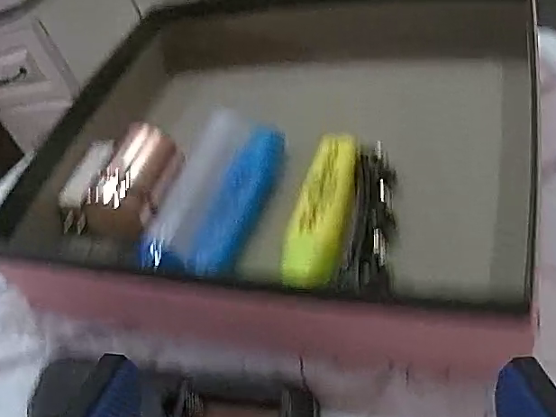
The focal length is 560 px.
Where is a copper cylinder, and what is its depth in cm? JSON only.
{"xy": [142, 167], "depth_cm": 29.2}
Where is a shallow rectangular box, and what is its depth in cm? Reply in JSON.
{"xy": [427, 68], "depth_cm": 34.8}
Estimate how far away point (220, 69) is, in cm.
41.0
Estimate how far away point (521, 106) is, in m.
0.30
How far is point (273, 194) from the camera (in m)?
0.31
